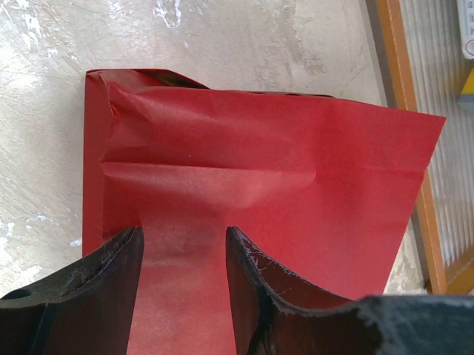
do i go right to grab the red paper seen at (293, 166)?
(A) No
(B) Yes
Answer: B
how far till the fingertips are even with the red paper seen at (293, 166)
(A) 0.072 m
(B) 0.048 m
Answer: B
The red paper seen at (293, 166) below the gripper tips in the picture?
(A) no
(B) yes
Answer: A
